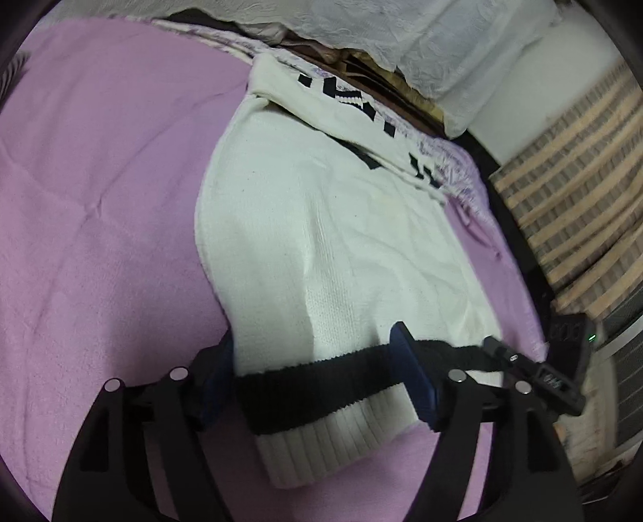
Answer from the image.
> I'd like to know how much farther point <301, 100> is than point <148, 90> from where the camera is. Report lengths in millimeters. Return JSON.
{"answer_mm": 114}
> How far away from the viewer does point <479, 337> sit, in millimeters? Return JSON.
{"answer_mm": 213}
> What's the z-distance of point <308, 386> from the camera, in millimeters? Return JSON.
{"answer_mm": 109}
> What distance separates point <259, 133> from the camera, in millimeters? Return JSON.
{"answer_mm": 193}
